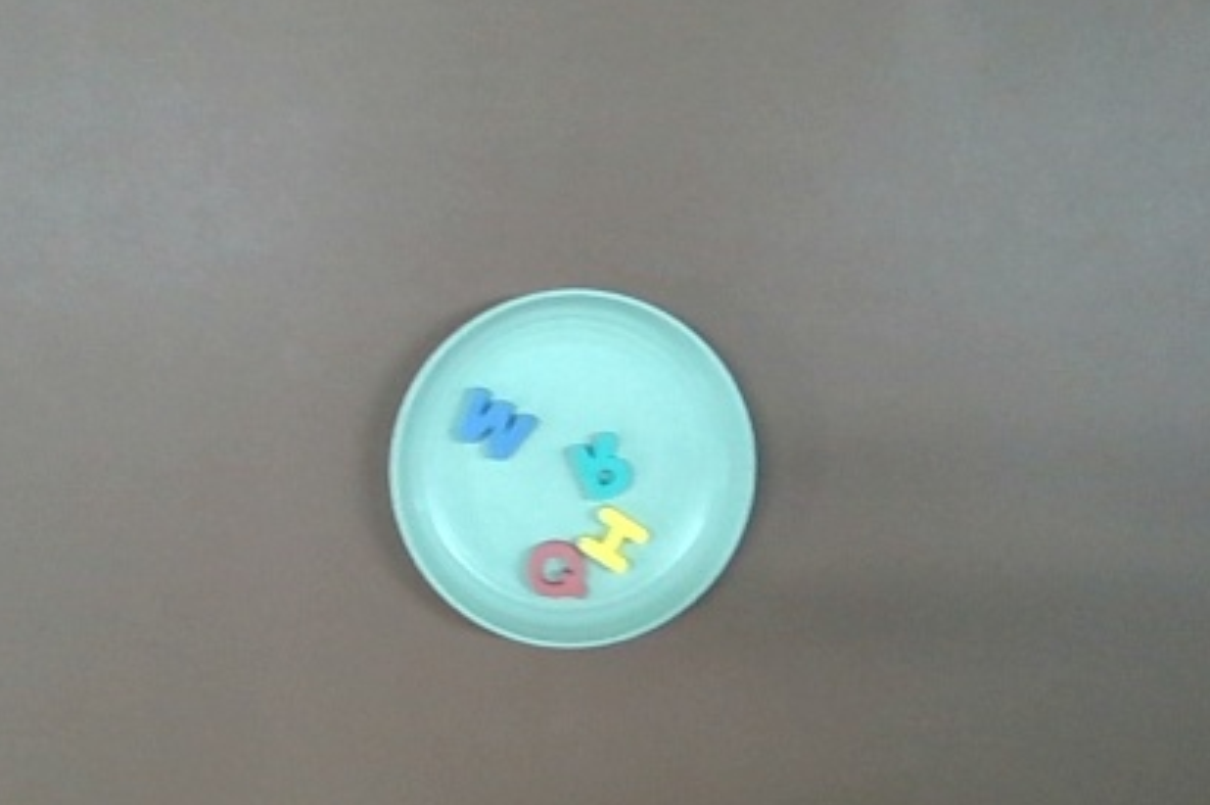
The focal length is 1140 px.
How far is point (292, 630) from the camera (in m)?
0.668
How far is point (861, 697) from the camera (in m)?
0.668
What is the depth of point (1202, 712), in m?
0.666
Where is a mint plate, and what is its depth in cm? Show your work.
Location: (676, 392)
Edges: (389, 468), (756, 468)
Apparent size = 756 − 389 = 367 px
Actual size ≈ 20.1 cm
Depth = focal length × actual size / apparent size = 1140 × 20.1 / 367 = 62.4 cm
